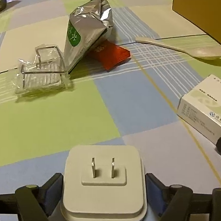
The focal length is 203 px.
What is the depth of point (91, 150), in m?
0.15
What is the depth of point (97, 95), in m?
0.23
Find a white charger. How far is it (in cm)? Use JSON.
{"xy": [103, 185], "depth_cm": 13.2}
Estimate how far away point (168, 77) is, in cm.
25.3
